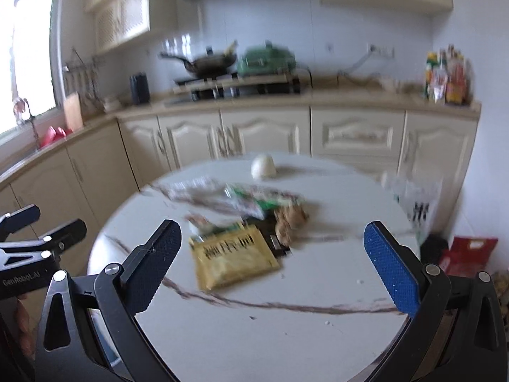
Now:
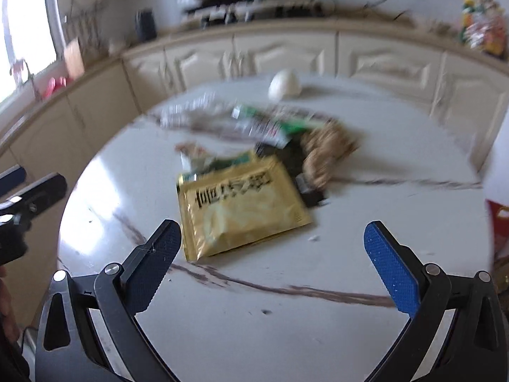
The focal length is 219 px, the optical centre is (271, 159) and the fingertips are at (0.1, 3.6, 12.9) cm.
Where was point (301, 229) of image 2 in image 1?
[274, 270]
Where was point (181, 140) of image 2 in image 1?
[188, 212]
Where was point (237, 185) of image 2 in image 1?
[231, 243]
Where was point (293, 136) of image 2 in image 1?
[267, 211]
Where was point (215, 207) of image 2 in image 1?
[218, 258]
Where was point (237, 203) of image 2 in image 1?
[232, 255]
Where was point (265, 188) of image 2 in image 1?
[249, 246]
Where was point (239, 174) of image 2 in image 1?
[231, 236]
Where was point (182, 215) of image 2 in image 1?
[196, 262]
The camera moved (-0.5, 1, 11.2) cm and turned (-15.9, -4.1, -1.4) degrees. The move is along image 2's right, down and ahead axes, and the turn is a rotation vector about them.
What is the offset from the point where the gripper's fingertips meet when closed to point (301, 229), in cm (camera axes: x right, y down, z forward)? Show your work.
In image 1: (274, 270)
Lens distortion: too large to triangulate
Estimated depth ~ 17.1 cm
Right of the camera ~ 2.5 cm
Down from the camera ~ 5.7 cm
From the fingertips = (right, down, depth) - fingertips = (2.5, 5.7, 17.1) - (0.1, 3.6, 12.9) = (2.4, 2.1, 4.2) cm
Is that point where the fingertips would close? no
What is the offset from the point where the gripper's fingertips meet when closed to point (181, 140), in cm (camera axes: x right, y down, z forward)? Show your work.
In image 1: (188, 212)
Lens distortion: too large to triangulate
Estimated depth ~ 29.3 cm
Right of the camera ~ -12.7 cm
Down from the camera ~ -2.8 cm
From the fingertips = (right, down, depth) - fingertips = (-12.7, -2.8, 29.3) - (0.1, 3.6, 12.9) = (-12.8, -6.4, 16.4) cm
Is that point where the fingertips would close? no
